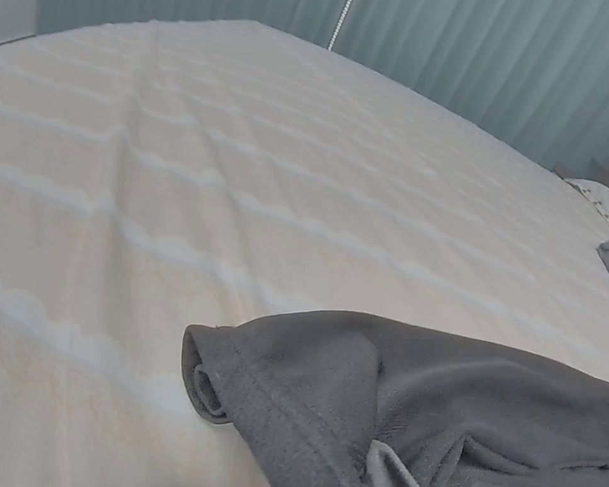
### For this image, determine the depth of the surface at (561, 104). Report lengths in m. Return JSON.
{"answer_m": 1.280}

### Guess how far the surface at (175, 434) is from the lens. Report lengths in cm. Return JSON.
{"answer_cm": 11.1}

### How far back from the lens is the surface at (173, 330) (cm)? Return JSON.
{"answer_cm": 14.7}

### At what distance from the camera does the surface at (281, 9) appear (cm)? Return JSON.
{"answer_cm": 130.1}

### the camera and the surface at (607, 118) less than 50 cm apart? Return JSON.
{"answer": false}

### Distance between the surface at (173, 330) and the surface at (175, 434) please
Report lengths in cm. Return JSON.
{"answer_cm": 4.9}

